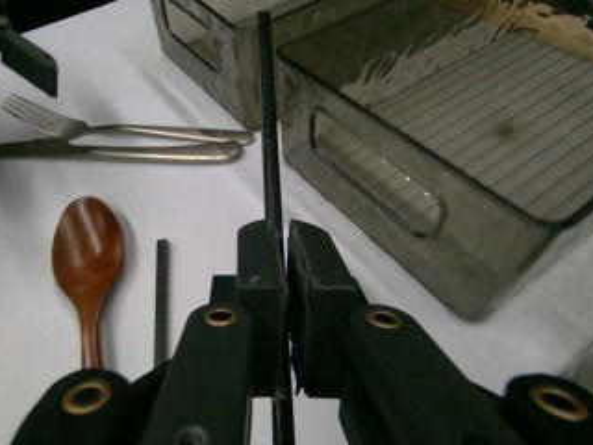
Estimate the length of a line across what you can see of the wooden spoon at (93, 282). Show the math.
Actual size ≈ 3.0 cm
Edge pixels: (58, 282), (113, 282)
Size in the image = 113 - 58 = 55 px
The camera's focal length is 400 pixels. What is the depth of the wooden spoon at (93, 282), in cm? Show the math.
Depth = focal length · actual size / size in the image = 400 · 3.0 / 55 = 21.8 cm
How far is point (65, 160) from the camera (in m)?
0.294
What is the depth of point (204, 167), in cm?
27.1
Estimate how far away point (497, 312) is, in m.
0.188
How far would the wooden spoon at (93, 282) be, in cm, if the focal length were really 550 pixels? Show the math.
Depth = focal length · actual size / size in the image = 550 · 3.0 / 55 = 30.0 cm
